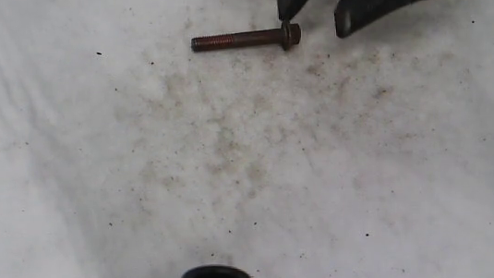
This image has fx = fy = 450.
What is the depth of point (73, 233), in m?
0.267
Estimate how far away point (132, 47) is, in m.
0.307
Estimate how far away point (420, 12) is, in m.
0.354
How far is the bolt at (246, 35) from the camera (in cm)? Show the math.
Physical size ≈ 7.1 cm
Opposite edges: (198, 36), (300, 35)
Apparent size = √((300 − 198)² + (36 − 35)²) = 102 px
Depth = focal length × physical size / apparent size = 450 × 7.1 / 102 = 31.3 cm
